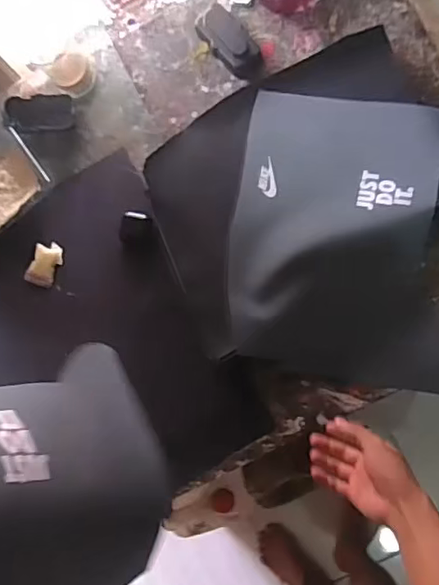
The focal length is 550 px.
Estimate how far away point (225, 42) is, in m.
0.765
